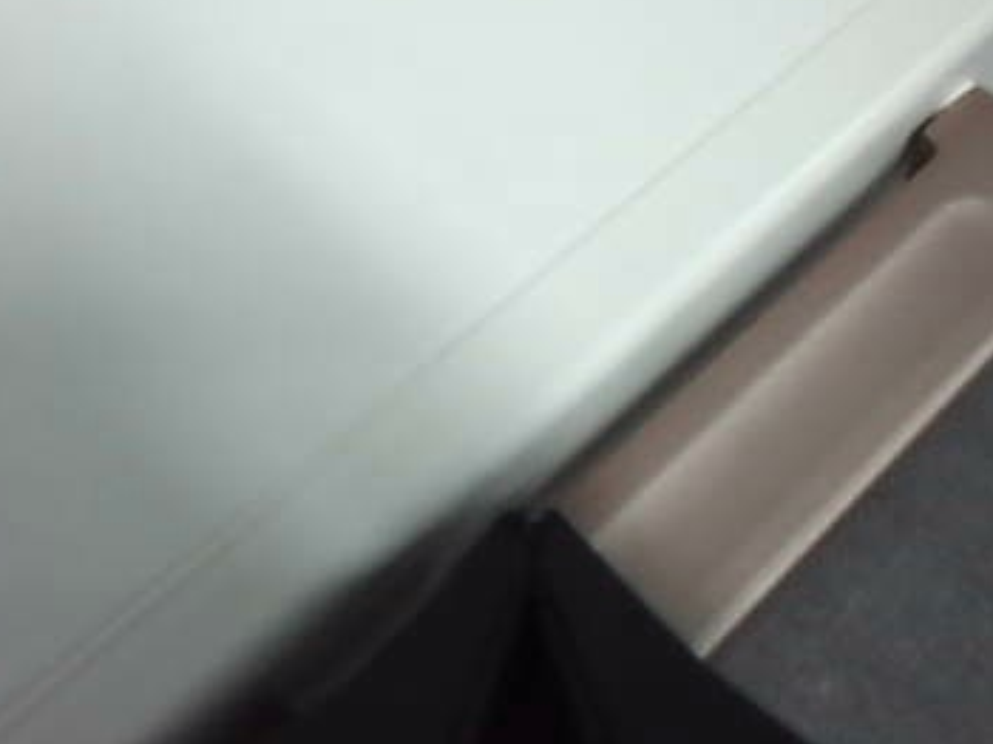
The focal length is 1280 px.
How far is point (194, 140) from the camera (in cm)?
14.9
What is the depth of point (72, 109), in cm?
15.2
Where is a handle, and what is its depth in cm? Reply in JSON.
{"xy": [707, 495], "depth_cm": 14.3}
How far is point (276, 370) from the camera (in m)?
0.133
